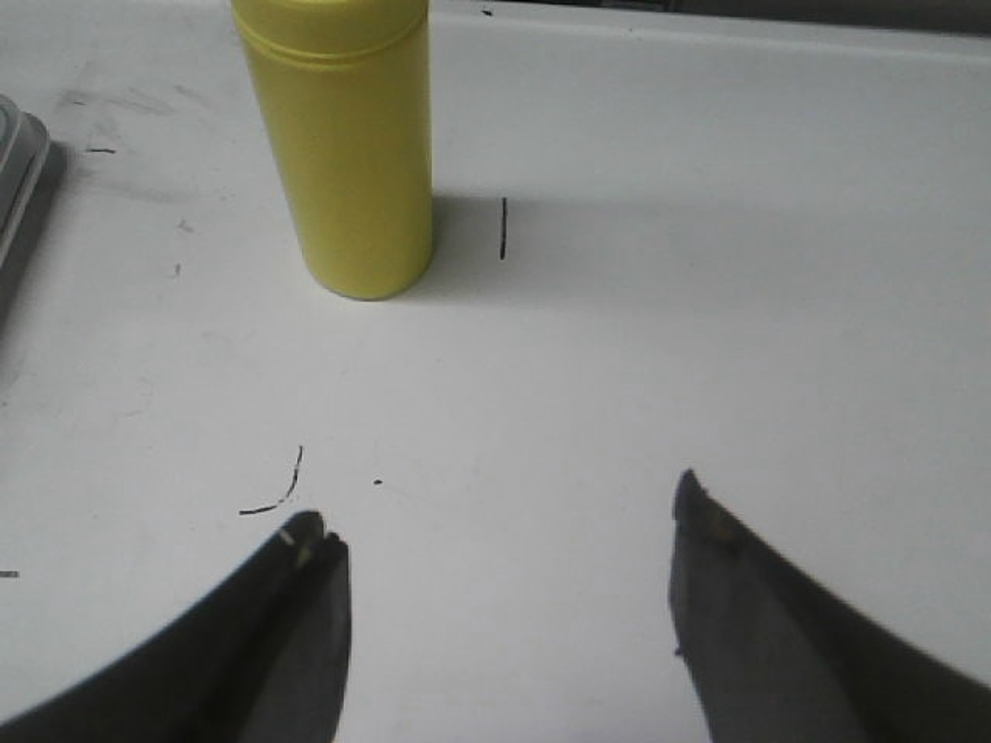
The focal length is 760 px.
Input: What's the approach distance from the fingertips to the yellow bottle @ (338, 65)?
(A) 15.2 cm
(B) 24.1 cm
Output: A
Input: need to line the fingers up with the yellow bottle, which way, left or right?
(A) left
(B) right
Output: A
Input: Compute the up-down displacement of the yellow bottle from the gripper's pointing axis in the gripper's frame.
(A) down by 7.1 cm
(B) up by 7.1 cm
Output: B
